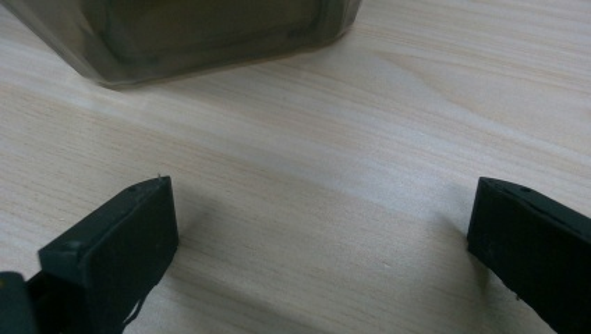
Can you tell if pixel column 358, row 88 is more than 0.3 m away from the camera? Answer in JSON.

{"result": false}

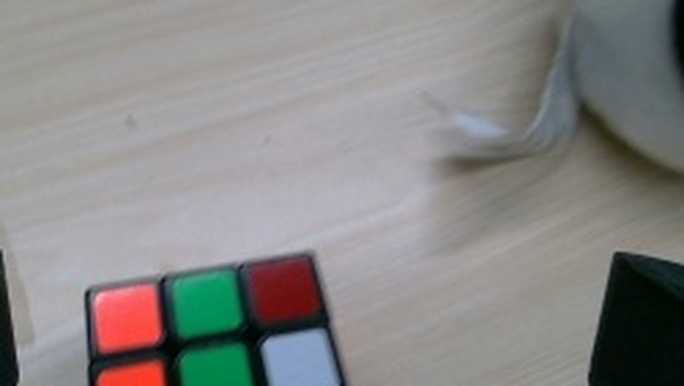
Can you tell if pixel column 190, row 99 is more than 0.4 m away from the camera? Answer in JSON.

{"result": false}

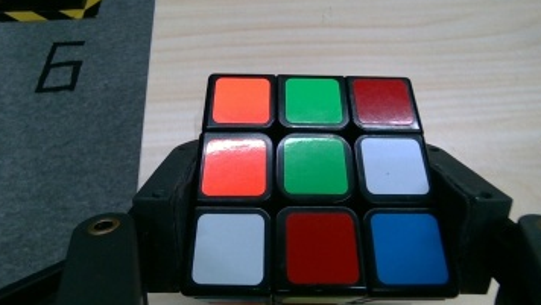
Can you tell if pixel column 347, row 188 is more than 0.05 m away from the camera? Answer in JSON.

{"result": true}

